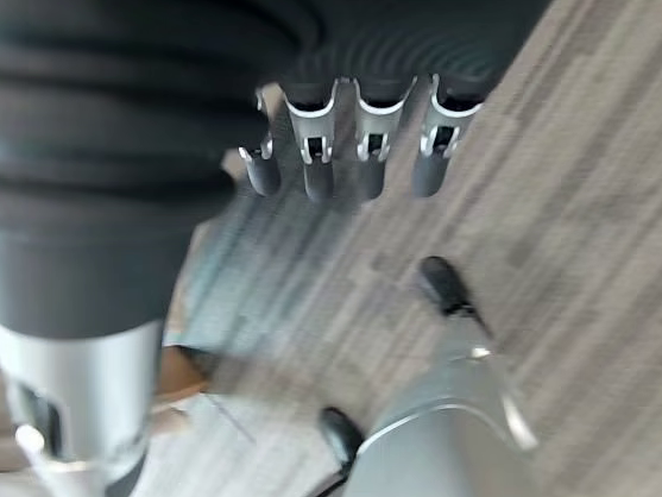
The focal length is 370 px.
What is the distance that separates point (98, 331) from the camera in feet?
0.246

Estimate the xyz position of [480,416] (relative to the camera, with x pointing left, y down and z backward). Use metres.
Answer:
(-0.103, 0.117, -0.263)

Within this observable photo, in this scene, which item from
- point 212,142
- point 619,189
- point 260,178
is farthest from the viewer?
point 619,189

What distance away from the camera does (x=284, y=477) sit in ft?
2.508

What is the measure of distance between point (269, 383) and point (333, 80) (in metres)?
0.784

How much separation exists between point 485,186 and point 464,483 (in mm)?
542

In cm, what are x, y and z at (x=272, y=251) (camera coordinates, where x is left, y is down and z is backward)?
(12.6, 0.7, -79.5)

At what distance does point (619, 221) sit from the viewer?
22.68 inches

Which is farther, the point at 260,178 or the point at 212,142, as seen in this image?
the point at 260,178

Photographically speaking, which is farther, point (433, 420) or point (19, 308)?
point (433, 420)

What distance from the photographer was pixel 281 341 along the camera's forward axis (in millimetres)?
780

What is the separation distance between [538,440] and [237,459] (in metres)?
0.595

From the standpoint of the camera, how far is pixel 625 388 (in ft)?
1.858

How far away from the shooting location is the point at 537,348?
0.610 metres

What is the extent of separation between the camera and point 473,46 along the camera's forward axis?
81 millimetres

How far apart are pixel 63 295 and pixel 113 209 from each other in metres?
0.021

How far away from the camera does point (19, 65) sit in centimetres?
4.7

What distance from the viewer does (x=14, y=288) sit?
6.5cm

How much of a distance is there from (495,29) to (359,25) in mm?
28

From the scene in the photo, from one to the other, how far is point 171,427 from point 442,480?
71.8cm

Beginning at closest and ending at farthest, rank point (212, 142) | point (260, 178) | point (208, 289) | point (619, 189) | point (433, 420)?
point (212, 142) < point (260, 178) < point (433, 420) < point (619, 189) < point (208, 289)

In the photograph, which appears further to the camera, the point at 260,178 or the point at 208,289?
the point at 208,289

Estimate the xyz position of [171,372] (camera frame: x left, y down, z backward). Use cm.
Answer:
(34.8, 27.2, -80.0)
